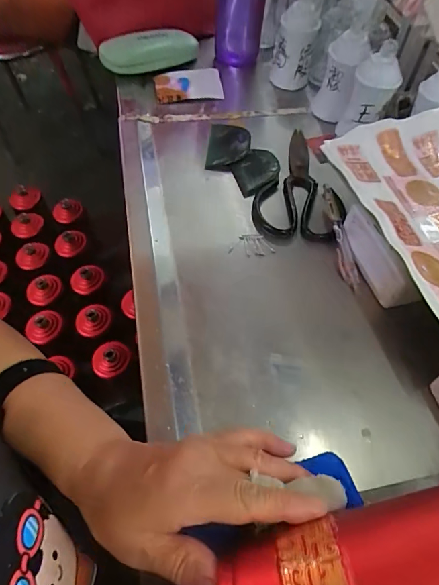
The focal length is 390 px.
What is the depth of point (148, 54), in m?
0.553
